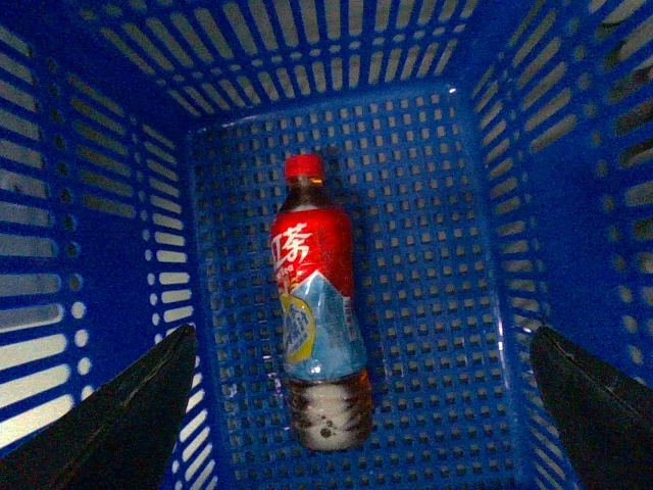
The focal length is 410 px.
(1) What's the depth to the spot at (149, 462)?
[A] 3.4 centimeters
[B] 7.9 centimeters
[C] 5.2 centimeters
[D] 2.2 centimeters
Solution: [B] 7.9 centimeters
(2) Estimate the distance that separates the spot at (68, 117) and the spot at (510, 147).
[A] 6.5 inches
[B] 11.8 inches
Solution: [B] 11.8 inches
